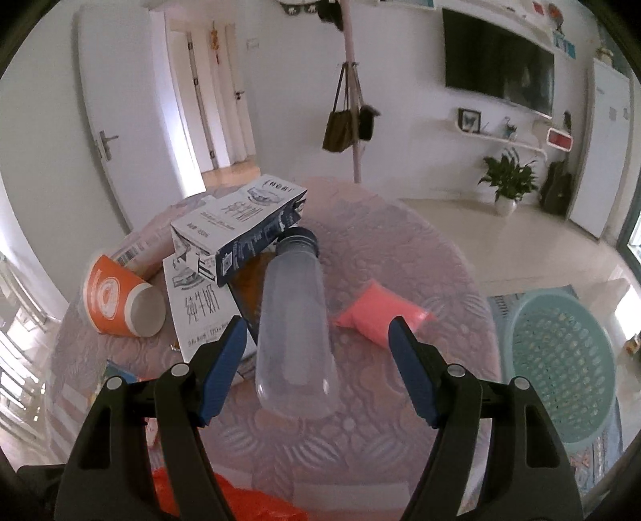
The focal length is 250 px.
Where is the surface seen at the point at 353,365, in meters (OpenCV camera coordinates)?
(0.024, 0.076, 0.168)

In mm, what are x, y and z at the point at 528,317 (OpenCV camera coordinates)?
(332, 90, 280)

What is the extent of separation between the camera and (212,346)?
0.09m

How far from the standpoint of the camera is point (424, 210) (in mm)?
1666

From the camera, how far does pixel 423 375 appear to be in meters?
0.07

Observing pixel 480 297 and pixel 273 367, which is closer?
pixel 273 367

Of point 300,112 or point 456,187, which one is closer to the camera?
point 300,112

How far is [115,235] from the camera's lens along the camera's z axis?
117.2 cm

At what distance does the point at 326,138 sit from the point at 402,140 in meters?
0.59

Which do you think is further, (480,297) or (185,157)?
(185,157)

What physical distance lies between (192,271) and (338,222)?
179 millimetres

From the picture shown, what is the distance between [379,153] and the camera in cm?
159.2

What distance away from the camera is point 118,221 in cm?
119.1

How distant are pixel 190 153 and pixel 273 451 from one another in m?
2.51

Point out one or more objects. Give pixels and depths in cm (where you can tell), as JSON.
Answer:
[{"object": "milk cartons", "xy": [236, 233], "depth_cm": 17.6}, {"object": "table", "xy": [420, 249], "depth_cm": 24.9}, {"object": "pink packet", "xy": [380, 317], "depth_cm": 17.5}, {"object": "tipped orange cup", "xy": [120, 298], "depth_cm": 17.4}, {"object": "clear bottle", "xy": [295, 320]}]

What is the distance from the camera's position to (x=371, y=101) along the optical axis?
4.435 feet

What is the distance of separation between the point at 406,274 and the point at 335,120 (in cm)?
125.7

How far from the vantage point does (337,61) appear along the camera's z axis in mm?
1170
